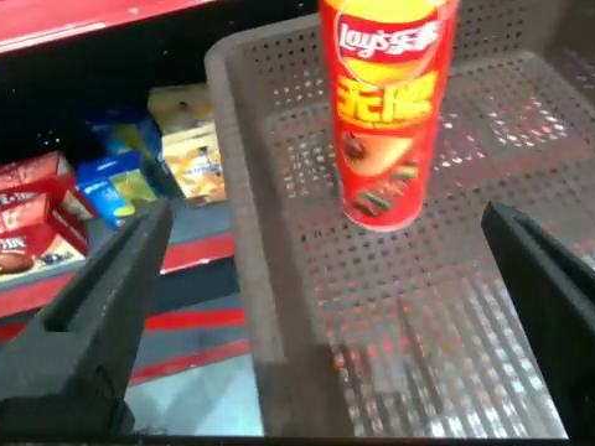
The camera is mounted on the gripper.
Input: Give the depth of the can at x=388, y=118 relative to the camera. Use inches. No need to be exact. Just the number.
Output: 9
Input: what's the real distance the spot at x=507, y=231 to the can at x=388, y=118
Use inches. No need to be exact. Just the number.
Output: 5
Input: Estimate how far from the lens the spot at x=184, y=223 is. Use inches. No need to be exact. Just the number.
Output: 27
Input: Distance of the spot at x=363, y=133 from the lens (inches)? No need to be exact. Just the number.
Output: 9
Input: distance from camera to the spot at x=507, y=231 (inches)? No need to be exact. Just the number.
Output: 4
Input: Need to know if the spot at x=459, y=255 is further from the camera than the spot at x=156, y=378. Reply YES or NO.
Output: NO.
